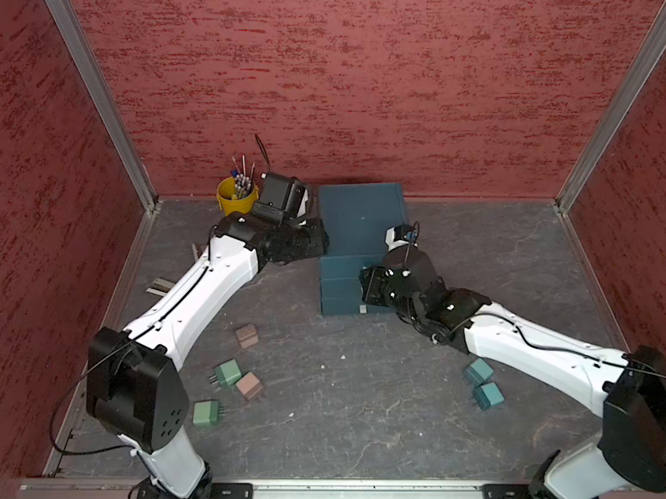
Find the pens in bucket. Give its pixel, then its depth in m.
(243, 180), 1.034 m
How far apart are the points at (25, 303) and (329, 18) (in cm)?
78.1
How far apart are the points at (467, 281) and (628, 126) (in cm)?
52.1
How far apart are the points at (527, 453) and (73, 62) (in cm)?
121.0
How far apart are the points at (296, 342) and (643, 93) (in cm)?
94.9
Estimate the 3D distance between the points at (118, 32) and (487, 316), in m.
0.91
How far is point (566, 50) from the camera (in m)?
0.93
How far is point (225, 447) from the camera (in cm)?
82.1
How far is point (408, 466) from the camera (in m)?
0.80
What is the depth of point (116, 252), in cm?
110.2
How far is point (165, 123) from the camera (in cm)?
107.9
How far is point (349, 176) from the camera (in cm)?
121.3
